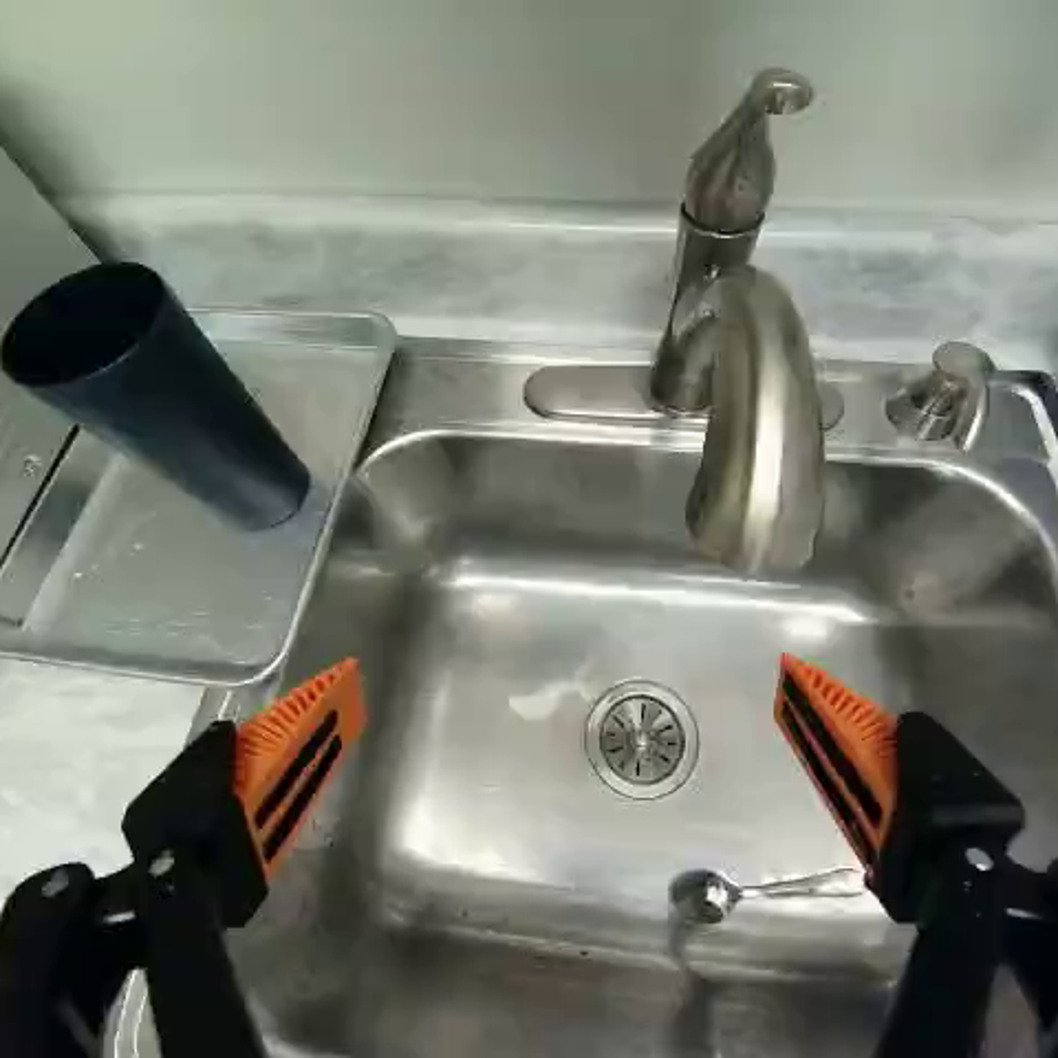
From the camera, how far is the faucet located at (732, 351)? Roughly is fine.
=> I'd estimate 8 inches.
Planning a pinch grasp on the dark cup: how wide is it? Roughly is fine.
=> Looks like 3 inches.
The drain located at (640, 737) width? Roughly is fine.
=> Looks like 4 inches.
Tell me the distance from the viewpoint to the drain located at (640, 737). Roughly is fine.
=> Looks like 21 inches.
